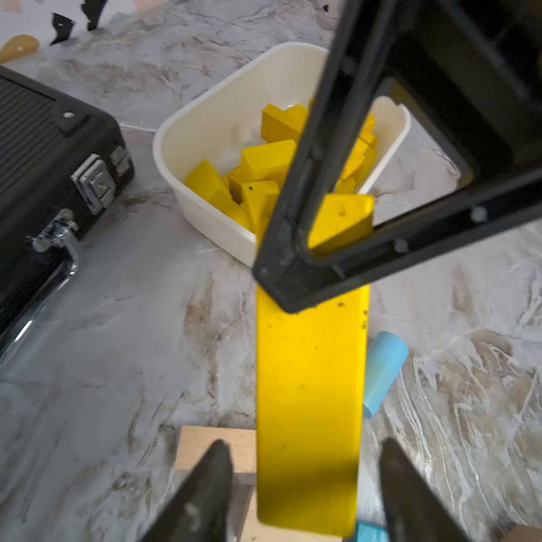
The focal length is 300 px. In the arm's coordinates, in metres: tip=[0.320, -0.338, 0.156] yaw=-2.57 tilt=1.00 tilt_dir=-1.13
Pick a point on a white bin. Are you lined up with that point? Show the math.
White bin: at (207, 126)
Where the gripper would land, going straight down: (306, 453)
Gap right in the image ≈ -0.075 m
Gap up in the image ≈ 0.250 m
Image right, in the arm's axes = (cos(yaw), sin(yaw)) = (cos(-2.57), sin(-2.57)) = (-0.841, -0.541)
Image up, in the arm's axes = (-sin(yaw), cos(yaw)) = (0.541, -0.841)
Move = gap right × image right + gap up × image up = -0.075 × (-0.841, -0.541) + 0.250 × (0.541, -0.841) = (0.198, -0.170) m
Goal = tip + move = (0.320, -0.338) + (0.198, -0.170) = (0.518, -0.508) m
Length of the move = √(0.198² + (-0.170)²) = 0.261 m
Lined up (within 0.02 m)? 0.261 ≥ 0.02, so no
